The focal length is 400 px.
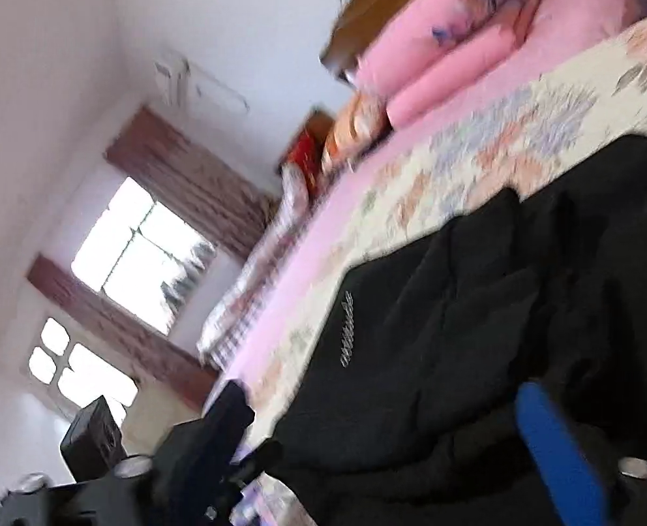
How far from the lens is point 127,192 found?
409.4cm

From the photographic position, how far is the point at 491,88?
91.7 centimetres

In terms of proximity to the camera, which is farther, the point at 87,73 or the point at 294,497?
the point at 87,73

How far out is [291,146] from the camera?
3.470m

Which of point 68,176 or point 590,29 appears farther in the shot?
point 68,176

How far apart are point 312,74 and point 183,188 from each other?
223.3cm

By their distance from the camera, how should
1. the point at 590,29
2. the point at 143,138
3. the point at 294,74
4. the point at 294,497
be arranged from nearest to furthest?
1. the point at 294,497
2. the point at 590,29
3. the point at 294,74
4. the point at 143,138

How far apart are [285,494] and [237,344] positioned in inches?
98.26

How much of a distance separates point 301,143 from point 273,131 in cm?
45.9

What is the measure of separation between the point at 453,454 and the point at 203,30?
11.044ft

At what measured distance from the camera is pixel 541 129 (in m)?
0.336

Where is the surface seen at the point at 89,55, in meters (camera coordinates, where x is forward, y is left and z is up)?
(3.099, 2.380, 2.025)

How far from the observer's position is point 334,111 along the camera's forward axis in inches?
113.01

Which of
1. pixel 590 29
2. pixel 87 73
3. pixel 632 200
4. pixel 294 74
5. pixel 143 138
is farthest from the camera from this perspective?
pixel 143 138

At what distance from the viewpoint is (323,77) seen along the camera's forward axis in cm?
258.9

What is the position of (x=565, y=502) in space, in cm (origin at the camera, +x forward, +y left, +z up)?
(6.4, -5.0, -5.2)

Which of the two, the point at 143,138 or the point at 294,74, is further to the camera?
the point at 143,138

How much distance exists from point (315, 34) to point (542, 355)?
101.51 inches

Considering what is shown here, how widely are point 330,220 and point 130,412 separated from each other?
11.739 feet

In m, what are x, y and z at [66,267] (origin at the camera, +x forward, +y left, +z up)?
(3.801, 2.865, -0.019)

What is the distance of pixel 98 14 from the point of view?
9.062 feet

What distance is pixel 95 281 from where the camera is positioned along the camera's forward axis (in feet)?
12.840

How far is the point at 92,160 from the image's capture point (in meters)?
3.979
